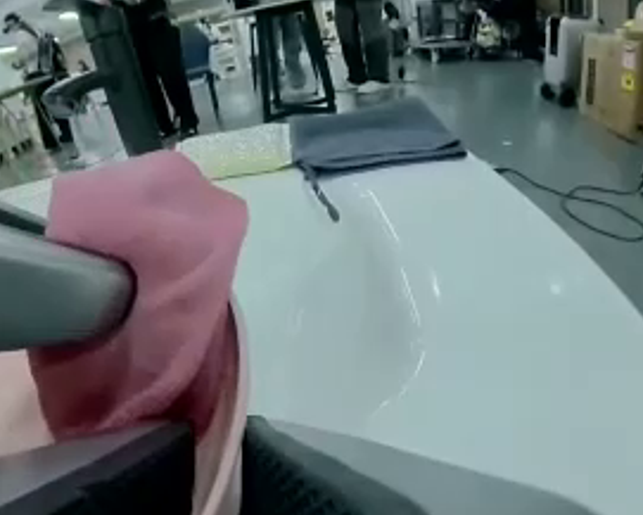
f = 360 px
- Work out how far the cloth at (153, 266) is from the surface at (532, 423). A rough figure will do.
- Between the cloth at (153, 266) and the surface at (532, 423), the distance is 15 cm.
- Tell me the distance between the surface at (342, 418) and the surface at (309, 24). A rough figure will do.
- A string stretched from the surface at (342, 418) to the surface at (309, 24) would measure 237 cm.
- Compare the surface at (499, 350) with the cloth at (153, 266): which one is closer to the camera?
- Comparing the surface at (499, 350) and the cloth at (153, 266), the smaller distance from the camera belongs to the cloth at (153, 266).
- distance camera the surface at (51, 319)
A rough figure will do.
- The distance between the lens and the surface at (51, 319) is 7 cm.
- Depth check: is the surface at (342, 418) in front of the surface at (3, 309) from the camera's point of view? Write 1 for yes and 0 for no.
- 0
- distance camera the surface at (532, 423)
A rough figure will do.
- The estimated depth of the surface at (532, 423) from the camera is 13 cm.
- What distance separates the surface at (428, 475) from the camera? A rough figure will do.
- The surface at (428, 475) is at a depth of 13 cm.
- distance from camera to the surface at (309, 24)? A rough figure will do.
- The distance from the camera to the surface at (309, 24) is 199 cm.
